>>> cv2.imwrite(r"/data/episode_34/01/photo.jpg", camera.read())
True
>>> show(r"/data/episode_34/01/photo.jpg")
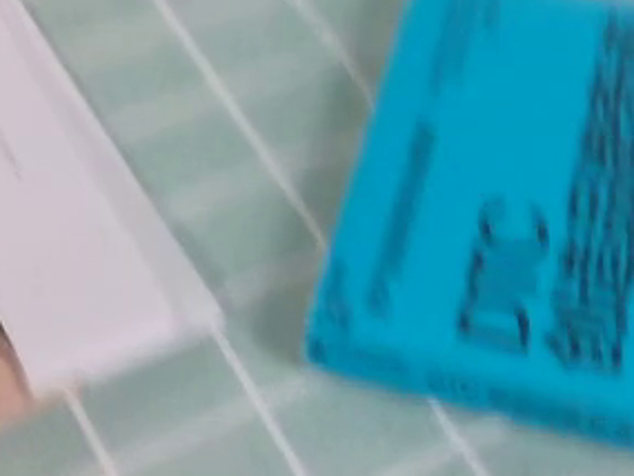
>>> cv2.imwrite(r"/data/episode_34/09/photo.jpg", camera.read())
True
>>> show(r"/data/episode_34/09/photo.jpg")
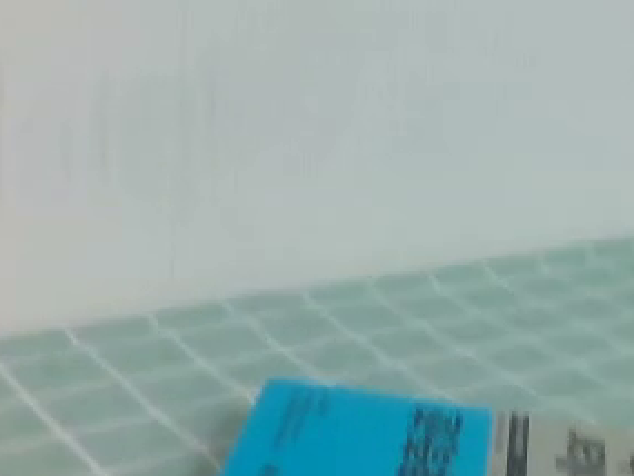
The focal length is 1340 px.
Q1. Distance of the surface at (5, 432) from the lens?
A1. Estimated at 598 mm.

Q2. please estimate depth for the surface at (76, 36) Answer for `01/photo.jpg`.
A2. It's roughly 499 mm from the lens.

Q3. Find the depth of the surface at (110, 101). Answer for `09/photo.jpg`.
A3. The camera is 690 mm from the surface at (110, 101).

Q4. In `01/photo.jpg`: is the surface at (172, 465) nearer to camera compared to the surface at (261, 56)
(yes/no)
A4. yes

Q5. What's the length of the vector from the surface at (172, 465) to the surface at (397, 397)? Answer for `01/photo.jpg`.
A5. Around 70 mm.

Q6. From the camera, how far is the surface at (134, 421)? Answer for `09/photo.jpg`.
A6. 618 mm from the camera.

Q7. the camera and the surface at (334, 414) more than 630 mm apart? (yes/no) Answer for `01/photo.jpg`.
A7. no

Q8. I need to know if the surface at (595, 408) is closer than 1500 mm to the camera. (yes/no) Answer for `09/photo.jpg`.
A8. yes

